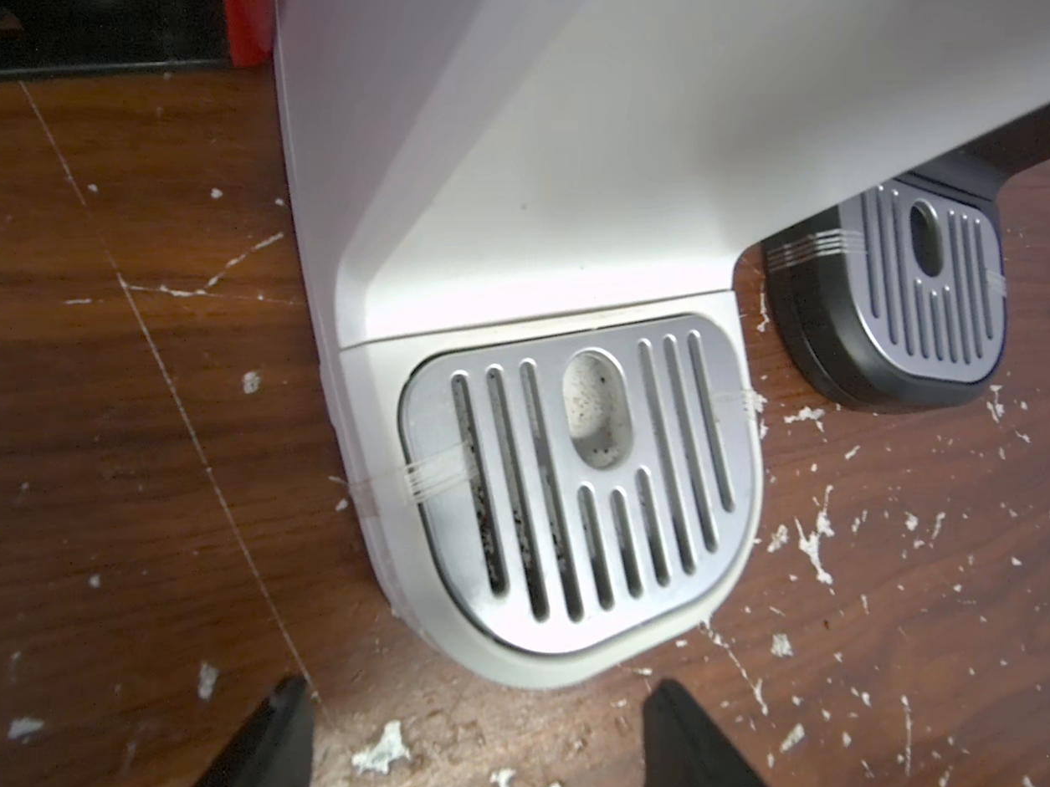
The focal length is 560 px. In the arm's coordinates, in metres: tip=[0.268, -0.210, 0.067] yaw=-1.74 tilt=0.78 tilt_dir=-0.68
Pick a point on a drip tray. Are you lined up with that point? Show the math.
Drip tray: at (573, 487)
Spot straight below the gripper: (394, 624)
Gap right in the image ≈ 0.040 m
Gap up in the image ≈ 0.029 m
Image right, in the arm's axes = (cos(yaw), sin(yaw)) = (cos(-1.74), sin(-1.74)) = (-0.168, -0.986)
Image up, in the arm's axes = (-sin(yaw), cos(yaw)) = (0.986, -0.168)
Move = gap right × image right + gap up × image up = 0.040 × (-0.168, -0.986) + 0.029 × (0.986, -0.168) = (0.022, -0.044) m
Goal = tip + move = (0.268, -0.210) + (0.022, -0.044) = (0.290, -0.254) m
Length of the move = √(0.022² + (-0.044)²) = 0.049 m
Lined up (within 0.02 m)? 0.049 ≥ 0.02, so no
